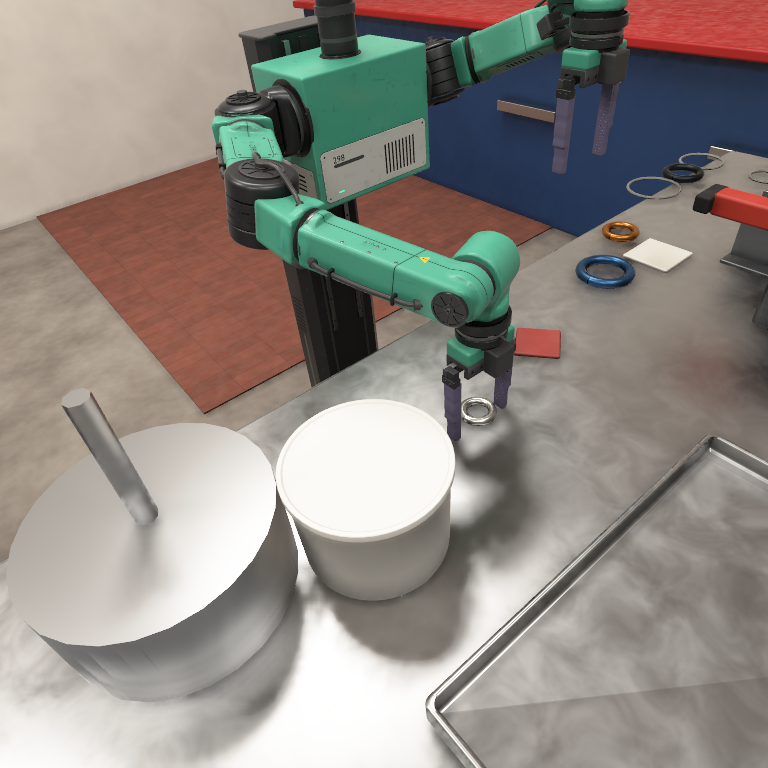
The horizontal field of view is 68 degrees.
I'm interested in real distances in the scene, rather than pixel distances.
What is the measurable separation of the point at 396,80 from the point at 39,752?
0.999 meters

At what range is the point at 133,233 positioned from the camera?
11.387ft

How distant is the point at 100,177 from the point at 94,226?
0.563 metres

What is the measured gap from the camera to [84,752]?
523mm

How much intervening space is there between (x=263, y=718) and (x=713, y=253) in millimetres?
1059

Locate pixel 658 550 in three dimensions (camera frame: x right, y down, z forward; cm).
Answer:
(29.5, 17.9, 61.5)

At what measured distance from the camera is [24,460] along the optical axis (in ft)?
6.885

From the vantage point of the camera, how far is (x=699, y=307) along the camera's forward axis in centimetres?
94.6

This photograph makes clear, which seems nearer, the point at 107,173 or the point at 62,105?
the point at 62,105

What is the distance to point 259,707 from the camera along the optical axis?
1.767ft

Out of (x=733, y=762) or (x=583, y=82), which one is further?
(x=583, y=82)

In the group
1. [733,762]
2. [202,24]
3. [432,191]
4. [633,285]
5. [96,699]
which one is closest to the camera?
[733,762]

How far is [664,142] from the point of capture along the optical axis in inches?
94.09

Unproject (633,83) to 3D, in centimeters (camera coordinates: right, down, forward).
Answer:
(103.6, -124.8, 237.6)

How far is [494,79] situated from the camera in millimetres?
2909

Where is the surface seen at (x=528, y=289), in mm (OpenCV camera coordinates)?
(260, -170, 1031)

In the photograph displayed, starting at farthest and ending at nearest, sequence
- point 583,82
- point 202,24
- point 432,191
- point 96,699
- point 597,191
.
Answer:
point 202,24 → point 432,191 → point 597,191 → point 583,82 → point 96,699

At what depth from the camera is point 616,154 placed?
2.582 meters

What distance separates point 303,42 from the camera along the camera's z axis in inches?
39.51

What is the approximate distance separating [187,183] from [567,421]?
3908 mm

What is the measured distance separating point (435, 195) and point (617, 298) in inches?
106.66

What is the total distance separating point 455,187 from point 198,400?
2.136m
